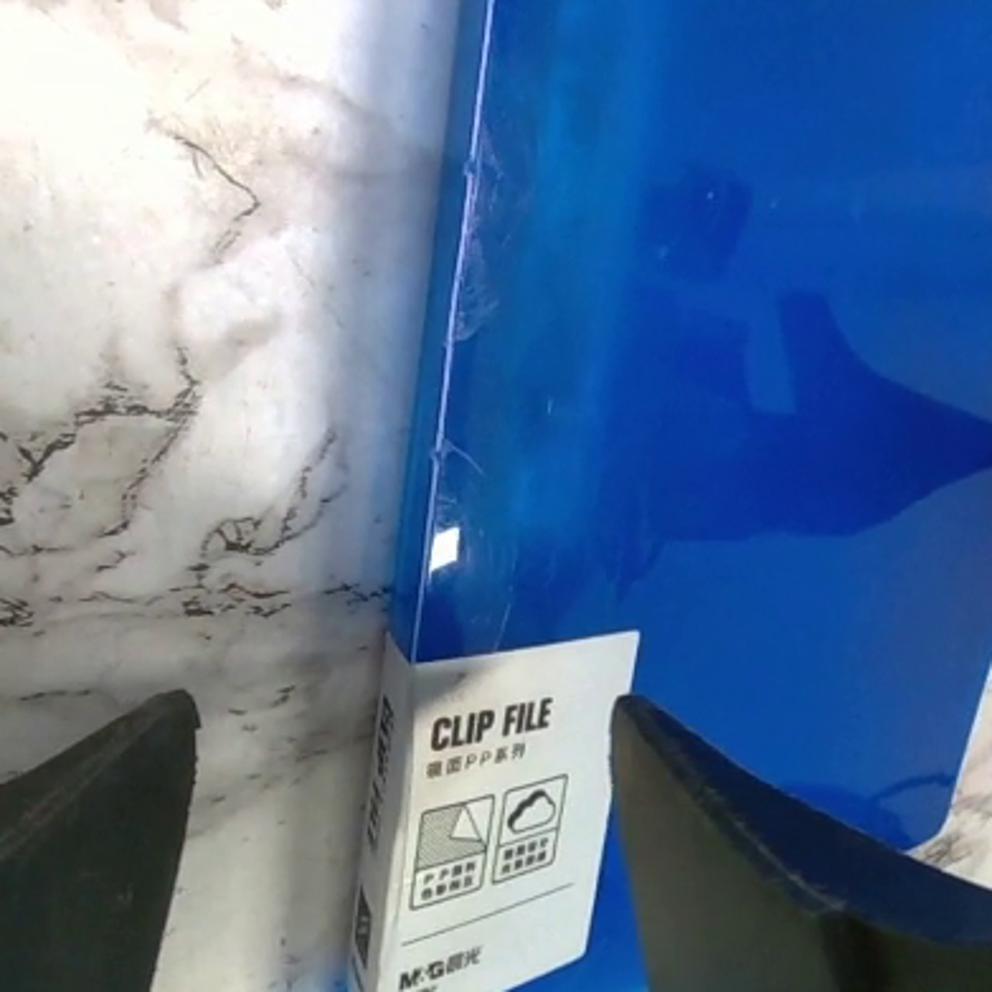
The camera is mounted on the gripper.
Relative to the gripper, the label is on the right.
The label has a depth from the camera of 17 cm.
